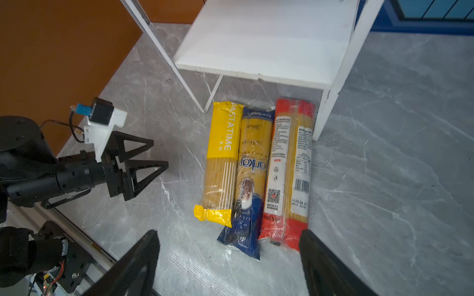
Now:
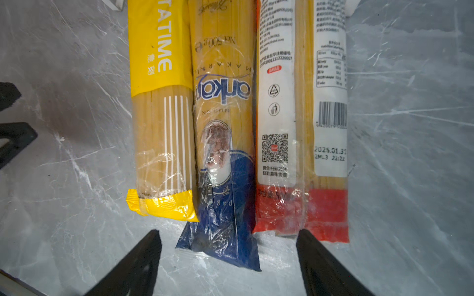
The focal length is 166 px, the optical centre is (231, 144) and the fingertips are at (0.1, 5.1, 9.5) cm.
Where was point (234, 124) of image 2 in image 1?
[256, 181]
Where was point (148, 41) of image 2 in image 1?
[220, 134]
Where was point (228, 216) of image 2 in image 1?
[248, 225]
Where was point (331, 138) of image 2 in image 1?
[300, 196]
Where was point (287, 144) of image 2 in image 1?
[279, 195]
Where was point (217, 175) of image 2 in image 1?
[245, 203]
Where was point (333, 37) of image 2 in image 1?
[304, 151]
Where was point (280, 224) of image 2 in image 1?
[272, 234]
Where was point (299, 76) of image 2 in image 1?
[288, 165]
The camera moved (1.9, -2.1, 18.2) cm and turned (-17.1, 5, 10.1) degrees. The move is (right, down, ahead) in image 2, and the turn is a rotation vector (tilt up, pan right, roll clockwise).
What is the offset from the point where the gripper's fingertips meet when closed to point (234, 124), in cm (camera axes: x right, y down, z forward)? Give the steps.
Match in image 1: (256, 181)
Lens distortion: small
With the camera's turn undone = (256, 181) rotated by (17.1, -5, -10.1) degrees = (243, 127)
Shift in x = 243 - 234 = 9 px, too small to triangulate
Depth ~ 15.8 cm
Right of the camera = (x - centre x) * depth / focal length = (234 - 231) * 15.8 / 166 = 0.3 cm
Down from the camera = (y - centre y) * depth / focal length = (124 - 144) * 15.8 / 166 = -1.9 cm
From the fingertips = (right, down, depth) - fingertips = (0.3, -1.9, 15.8) - (0.1, 5.1, 9.5) = (0.2, -7.0, 6.3) cm
Between the fingers? no
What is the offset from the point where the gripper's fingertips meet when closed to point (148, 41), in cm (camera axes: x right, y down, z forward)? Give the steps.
Match in image 1: (220, 134)
Lens distortion: small
With the camera's turn undone = (220, 134) rotated by (17.1, -5, -10.1) degrees = (198, 85)
Shift in x = 198 - 148 = 50 px
Pixels from centre = 198 - 231 = -33 px
Depth = (focal length * move right - pixels from centre * move ahead) / shift = (166 * 1.9 - (-33) * 18.2) / 50 = (315.4 - (-600.6)) / 50 = 916 / 50 = 18.3 cm
Right of the camera ~ -9.2 cm
Down from the camera ~ -10.6 cm
From the fingertips = (right, down, depth) - fingertips = (-9.2, -10.6, 18.3) - (0.1, 5.1, 9.5) = (-9.3, -15.7, 8.8) cm
Between the fingers? no
